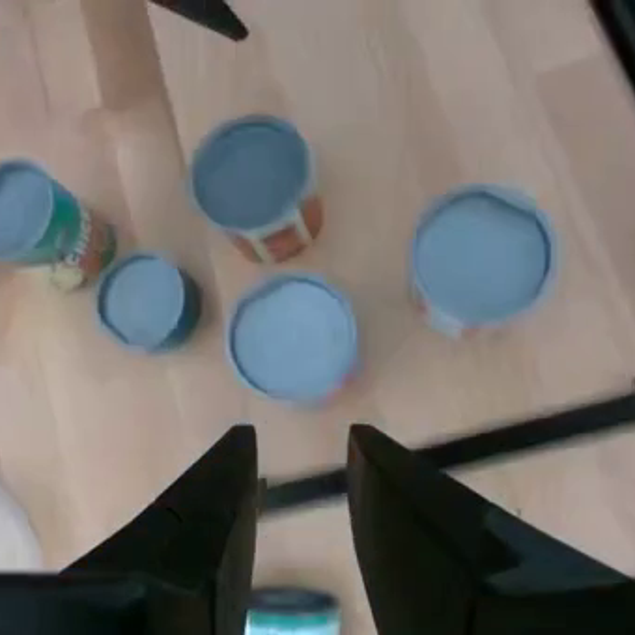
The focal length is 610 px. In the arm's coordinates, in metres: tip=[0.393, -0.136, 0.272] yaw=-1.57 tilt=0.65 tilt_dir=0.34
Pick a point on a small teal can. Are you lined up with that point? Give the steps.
Small teal can: pixel (148, 296)
Spot straight below the gripper: (371, 484)
Offset right in the image ≈ -0.136 m
Offset up in the image ≈ 0.120 m
Image right, in the arm's axes = (cos(yaw), sin(yaw)) = (cos(-1.57), sin(-1.57)) = (0.001, -1.000)
Image up, in the arm's axes = (-sin(yaw), cos(yaw)) = (1.000, 0.001)
Move = offset right × image right + offset up × image up = -0.136 × (0.001, -1.000) + 0.120 × (1.000, 0.001) = (0.120, 0.136) m
Target = tip + move = (0.393, -0.136) + (0.120, 0.136) = (0.513, 0.000) m
Length of the move = √(0.120² + 0.136²) = 0.181 m
Lined up (within 0.02 m)? 0.181 ≥ 0.02, so no
